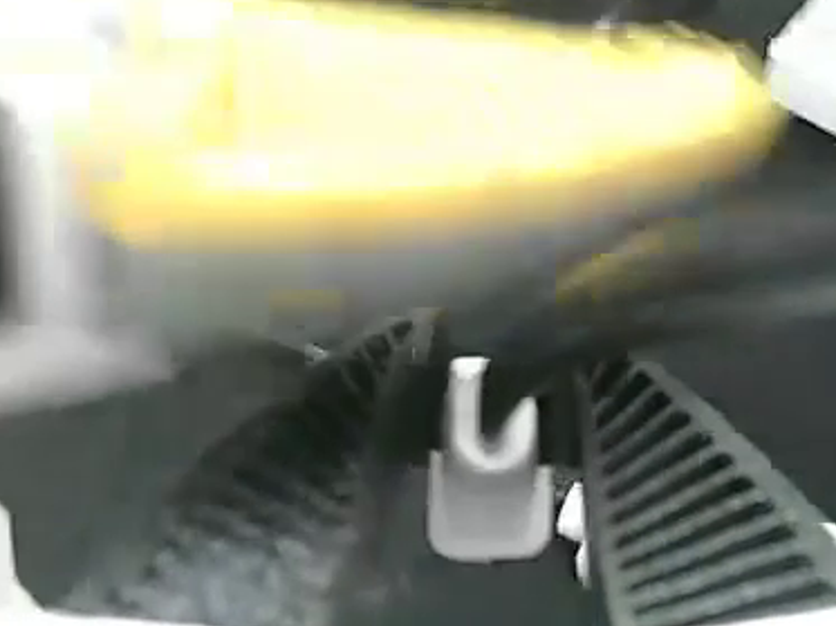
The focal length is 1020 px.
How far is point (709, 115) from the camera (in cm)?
9.4
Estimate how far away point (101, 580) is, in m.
0.081
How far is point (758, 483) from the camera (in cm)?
9.5
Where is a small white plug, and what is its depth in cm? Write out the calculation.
Location: (489, 479)
Opposite edges: (429, 459), (541, 459)
Size in pixels = 541 - 429 = 112 px
Physical size ≈ 1.3 cm
Distance = focal length · physical size / size in pixels = 1020 · 1.3 / 112 = 11.8 cm
